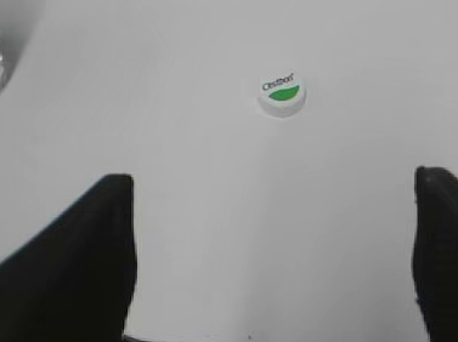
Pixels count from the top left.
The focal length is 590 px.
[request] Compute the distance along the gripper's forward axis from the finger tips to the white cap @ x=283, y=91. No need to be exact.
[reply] approximately 24 cm
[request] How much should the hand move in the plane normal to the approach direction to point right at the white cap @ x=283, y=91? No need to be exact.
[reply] right 1 cm / down 8 cm
